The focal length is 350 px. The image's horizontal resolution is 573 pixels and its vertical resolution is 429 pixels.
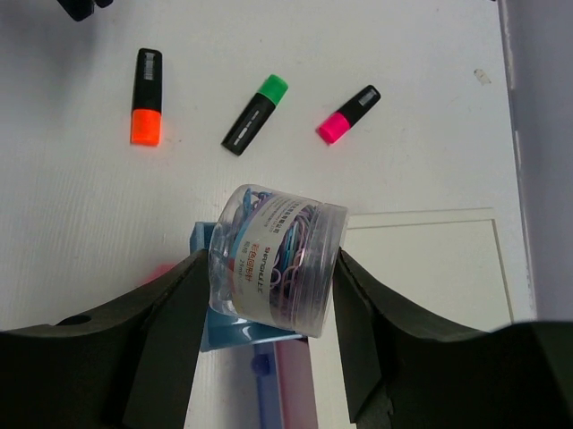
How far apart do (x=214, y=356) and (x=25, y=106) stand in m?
0.299

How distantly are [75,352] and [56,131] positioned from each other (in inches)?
13.93

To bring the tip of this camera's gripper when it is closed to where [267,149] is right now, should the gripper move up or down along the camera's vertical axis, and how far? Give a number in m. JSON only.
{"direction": "up", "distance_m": 0.097}

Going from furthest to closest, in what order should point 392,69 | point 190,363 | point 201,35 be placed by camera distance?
point 392,69 > point 201,35 > point 190,363

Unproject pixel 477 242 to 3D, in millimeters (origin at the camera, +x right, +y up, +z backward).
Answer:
(146, -18, -267)

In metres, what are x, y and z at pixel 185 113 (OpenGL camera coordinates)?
(-0.109, 0.116, -0.378)

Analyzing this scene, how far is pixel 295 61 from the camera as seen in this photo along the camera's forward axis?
0.434m

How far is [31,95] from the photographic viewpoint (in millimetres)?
332

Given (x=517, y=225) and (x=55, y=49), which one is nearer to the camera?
(x=55, y=49)

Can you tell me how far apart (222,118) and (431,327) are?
0.360 m

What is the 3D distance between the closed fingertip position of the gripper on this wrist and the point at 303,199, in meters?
0.030

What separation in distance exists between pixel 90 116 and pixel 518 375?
1.302 ft

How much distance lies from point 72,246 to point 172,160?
0.125m

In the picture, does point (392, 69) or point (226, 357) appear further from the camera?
point (392, 69)

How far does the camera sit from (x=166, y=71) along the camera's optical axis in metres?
0.379

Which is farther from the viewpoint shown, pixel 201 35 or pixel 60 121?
pixel 201 35

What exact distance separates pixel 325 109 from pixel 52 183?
1.008ft

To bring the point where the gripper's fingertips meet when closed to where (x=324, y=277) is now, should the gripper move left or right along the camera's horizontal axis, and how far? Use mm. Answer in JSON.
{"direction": "right", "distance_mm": 21}

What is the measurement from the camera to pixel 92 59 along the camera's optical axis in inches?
14.03

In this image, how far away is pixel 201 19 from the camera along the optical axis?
40.5 cm

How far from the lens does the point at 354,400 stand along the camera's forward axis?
103 millimetres

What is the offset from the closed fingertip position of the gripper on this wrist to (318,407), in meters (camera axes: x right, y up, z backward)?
(0.025, -0.095, -0.059)

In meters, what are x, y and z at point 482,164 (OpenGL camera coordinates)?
(0.284, 0.080, -0.505)

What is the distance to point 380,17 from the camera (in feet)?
1.621

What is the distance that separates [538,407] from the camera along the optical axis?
3.4cm

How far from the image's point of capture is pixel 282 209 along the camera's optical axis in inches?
5.78

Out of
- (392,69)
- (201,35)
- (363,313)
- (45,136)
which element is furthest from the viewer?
(392,69)
